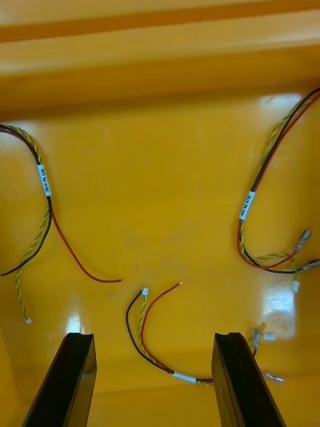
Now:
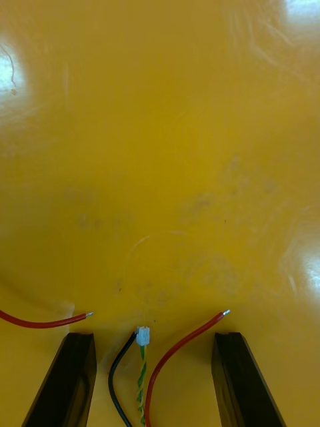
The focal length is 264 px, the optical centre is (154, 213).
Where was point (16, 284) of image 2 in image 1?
[94, 264]
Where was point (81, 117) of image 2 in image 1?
[134, 202]
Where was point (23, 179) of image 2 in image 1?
[107, 221]
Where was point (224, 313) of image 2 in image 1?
[180, 283]
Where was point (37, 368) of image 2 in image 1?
[94, 305]
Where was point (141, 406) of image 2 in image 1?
[140, 326]
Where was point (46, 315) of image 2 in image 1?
[104, 279]
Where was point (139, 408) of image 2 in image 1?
[139, 327]
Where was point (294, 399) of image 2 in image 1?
[209, 327]
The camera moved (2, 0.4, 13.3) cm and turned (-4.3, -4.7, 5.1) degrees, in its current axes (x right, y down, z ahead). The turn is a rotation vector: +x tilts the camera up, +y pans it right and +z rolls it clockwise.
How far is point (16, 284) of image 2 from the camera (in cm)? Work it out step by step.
Match in image 1: (94, 264)
Lens distortion: small
With the camera's turn undone = (94, 264) rotated by (4.3, 4.7, -5.1) degrees = (121, 247)
Disparity in x = 121 - 16 = 105 px
Pixels from centre = 121 - 154 = -33 px
Depth = (focal length * move right - pixels from centre * move ahead) / disparity = (264 * 2 - (-33) * 13.3) / 105 = (528 - (-438.9)) / 105 = 966.9 / 105 = 9.2 cm
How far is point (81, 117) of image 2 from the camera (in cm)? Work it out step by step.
Match in image 1: (134, 202)
Lens distortion: small
With the camera's turn undone = (134, 202) rotated by (4.3, 4.7, -5.1) degrees = (154, 183)
Disparity in x = 154 - 81 = 73 px
Pixels from centre = 154 - 154 = 0 px
Depth = (focal length * move right - pixels from centre * move ahead) / disparity = (264 * 2 - 0 * 13.3) / 73 = (528 - 0) / 73 = 528 / 73 = 7.2 cm
